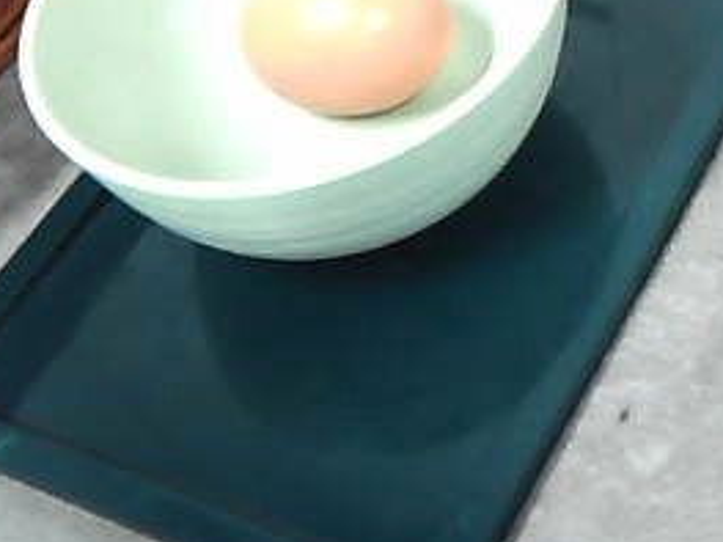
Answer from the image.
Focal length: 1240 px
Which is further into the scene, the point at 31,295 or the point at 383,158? The point at 31,295
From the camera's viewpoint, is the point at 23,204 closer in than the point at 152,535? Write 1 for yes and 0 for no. 0
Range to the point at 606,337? 29.1 centimetres
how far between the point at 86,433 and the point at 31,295 5.0 centimetres
